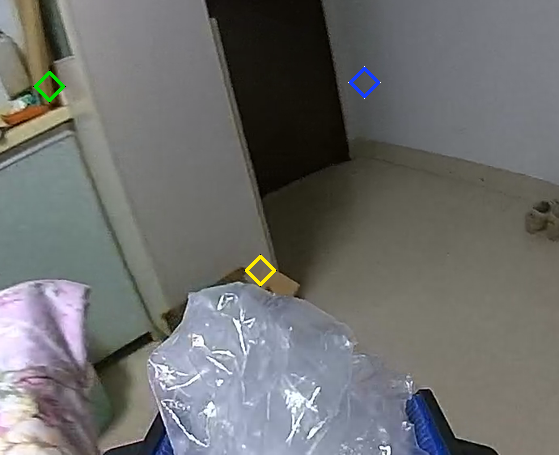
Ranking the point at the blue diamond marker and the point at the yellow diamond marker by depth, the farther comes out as the point at the blue diamond marker.
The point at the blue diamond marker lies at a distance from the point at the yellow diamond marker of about 4 feet.
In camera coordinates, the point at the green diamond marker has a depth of 4 feet.
